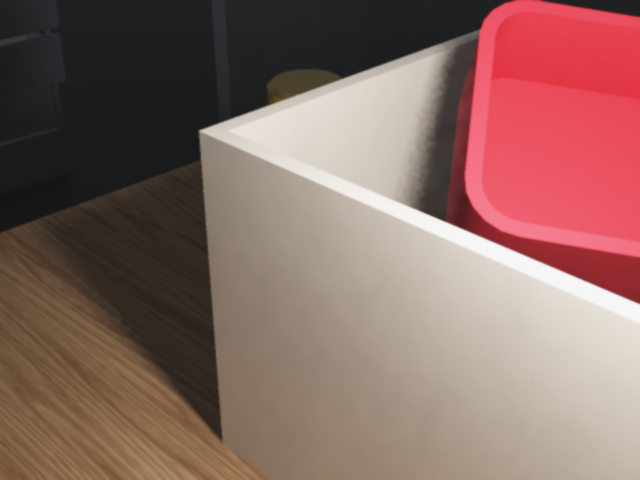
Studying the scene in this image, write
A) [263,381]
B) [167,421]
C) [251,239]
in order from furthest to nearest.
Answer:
[167,421]
[263,381]
[251,239]

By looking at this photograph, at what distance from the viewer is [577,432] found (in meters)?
0.418

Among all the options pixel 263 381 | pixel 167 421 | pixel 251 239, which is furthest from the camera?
pixel 167 421

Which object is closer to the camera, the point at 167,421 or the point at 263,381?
the point at 263,381

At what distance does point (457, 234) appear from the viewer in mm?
436

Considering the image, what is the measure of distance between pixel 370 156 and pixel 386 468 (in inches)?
8.08

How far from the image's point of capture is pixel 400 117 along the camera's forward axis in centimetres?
64.3

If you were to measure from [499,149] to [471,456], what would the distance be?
6.94 inches

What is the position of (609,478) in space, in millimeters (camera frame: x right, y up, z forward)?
(120, -99, 414)

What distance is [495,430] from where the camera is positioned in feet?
1.489

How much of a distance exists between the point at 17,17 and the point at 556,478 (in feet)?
7.913

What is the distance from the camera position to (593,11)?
53.2 cm

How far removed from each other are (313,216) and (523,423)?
0.467 ft

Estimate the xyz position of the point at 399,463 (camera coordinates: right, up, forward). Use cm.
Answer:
(4.1, -11.6, 51.6)

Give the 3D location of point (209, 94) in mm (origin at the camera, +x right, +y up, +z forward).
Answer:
(-392, 516, 3538)

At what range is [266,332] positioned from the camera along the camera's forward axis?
1.846ft

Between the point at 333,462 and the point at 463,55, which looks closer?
the point at 333,462

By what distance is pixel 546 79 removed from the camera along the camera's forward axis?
57.6 centimetres

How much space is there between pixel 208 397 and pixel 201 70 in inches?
125.16

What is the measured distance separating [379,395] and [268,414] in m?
0.108

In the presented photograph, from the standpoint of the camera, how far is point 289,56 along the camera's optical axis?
255.3 cm

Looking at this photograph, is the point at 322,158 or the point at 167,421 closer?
the point at 322,158

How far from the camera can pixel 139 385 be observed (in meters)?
0.703
